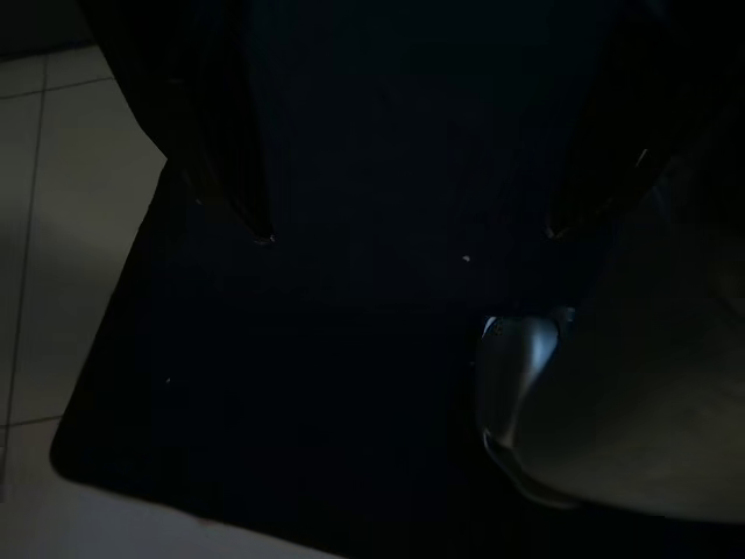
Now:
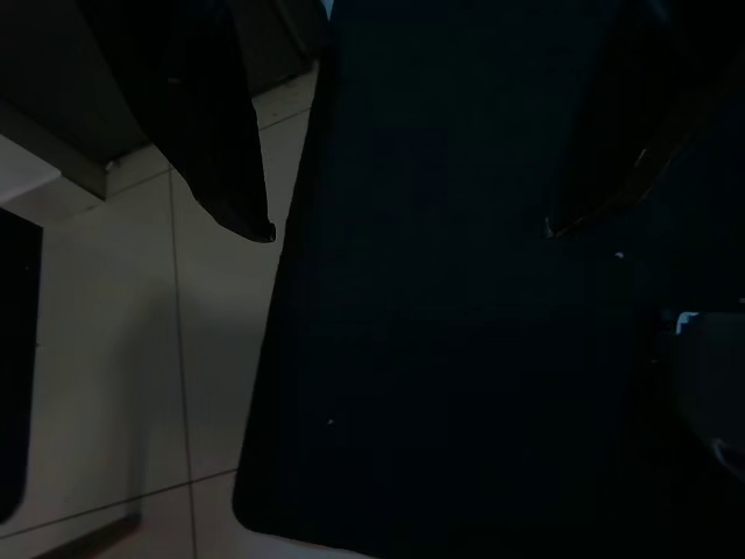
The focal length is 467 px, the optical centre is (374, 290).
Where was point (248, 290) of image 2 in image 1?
[108, 234]
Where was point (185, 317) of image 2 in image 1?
[34, 251]
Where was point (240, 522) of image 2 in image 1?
[55, 470]
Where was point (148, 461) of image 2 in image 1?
out of view
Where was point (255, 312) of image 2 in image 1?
[112, 258]
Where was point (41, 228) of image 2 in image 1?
out of view
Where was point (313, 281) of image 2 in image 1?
[178, 236]
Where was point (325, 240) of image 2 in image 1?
[197, 196]
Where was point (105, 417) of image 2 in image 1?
out of view
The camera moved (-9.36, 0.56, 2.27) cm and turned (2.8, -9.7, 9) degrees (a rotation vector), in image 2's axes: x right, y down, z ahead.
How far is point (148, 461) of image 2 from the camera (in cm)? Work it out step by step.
Same point in image 1: out of view, so can't triangulate
Estimated depth ~ 77.2 cm
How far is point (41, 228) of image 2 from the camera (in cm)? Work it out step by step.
Same point in image 1: out of view, so can't triangulate
Estimated depth ~ 103.6 cm
